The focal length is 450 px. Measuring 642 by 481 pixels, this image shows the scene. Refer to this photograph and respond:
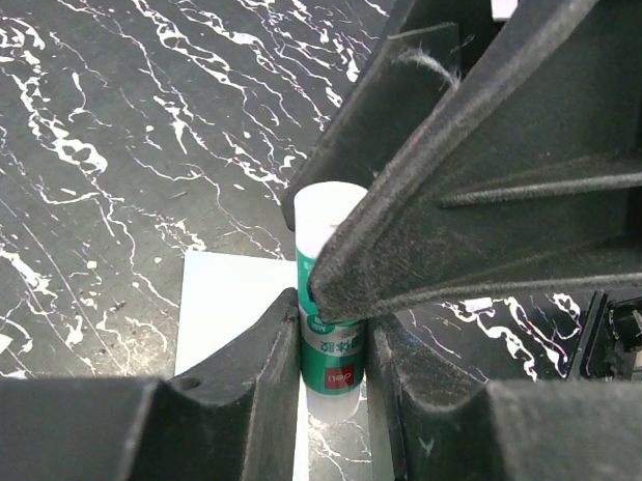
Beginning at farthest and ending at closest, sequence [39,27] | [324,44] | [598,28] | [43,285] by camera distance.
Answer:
1. [324,44]
2. [39,27]
3. [43,285]
4. [598,28]

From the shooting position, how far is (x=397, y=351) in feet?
0.302

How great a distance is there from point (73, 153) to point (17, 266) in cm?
10.4

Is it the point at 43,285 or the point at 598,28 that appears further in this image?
the point at 43,285

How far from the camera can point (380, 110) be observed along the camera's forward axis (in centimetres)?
13.6

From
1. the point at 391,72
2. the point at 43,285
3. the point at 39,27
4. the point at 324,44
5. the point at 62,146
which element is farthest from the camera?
the point at 324,44

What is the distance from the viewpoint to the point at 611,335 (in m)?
0.551

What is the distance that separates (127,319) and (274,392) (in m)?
0.308

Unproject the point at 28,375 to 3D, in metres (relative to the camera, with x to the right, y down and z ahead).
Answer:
(-0.204, 0.095, 0.317)

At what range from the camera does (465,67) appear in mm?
137

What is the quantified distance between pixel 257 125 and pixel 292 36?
138 mm

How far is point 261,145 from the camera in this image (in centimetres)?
45.5

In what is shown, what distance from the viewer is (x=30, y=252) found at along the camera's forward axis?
345mm

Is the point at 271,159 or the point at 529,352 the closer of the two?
the point at 271,159

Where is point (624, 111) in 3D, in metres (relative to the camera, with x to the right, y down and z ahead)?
(0.064, -0.027, 0.091)

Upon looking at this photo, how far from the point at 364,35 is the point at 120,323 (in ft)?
1.466

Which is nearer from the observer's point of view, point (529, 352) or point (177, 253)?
point (177, 253)

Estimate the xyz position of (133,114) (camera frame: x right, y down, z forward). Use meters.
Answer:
(-0.170, -0.115, 0.415)

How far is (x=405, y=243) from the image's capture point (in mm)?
94

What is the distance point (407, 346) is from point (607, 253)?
5.1 cm

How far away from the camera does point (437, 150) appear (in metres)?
0.085

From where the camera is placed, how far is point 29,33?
40.5cm

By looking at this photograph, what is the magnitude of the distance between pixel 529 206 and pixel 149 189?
1.181 feet
